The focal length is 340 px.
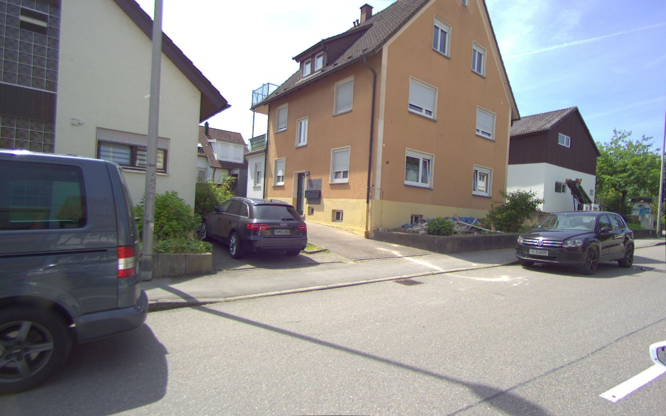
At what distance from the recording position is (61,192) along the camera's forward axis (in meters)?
2.95

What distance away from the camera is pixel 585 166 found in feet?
87.0

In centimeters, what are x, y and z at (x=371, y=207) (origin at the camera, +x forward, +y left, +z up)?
(1271, -135, 10)

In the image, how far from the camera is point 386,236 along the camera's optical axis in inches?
483

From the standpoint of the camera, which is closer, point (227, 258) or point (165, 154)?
point (227, 258)

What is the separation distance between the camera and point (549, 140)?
23.1 m

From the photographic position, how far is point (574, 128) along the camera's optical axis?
82.9 feet

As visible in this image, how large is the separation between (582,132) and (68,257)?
32.0m

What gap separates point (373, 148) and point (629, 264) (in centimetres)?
853

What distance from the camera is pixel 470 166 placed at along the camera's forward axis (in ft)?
54.6

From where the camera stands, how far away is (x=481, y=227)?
14.5 m

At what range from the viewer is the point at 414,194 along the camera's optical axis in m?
14.2

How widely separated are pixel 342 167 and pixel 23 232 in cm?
1199

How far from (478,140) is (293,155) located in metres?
9.24

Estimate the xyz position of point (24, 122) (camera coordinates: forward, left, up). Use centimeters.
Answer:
(807, 736, 199)

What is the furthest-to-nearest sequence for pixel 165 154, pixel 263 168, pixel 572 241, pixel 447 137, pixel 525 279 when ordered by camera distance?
pixel 263 168 → pixel 447 137 → pixel 165 154 → pixel 572 241 → pixel 525 279

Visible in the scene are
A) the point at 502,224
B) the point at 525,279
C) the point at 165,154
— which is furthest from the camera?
the point at 502,224

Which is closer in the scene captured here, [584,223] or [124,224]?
[124,224]

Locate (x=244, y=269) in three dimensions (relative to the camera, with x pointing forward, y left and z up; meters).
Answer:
(7.34, 1.95, -1.21)

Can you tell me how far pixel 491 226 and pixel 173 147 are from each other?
12.1m

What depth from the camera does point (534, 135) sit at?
23176 millimetres

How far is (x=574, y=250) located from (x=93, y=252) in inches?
389

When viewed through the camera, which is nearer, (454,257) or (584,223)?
(454,257)
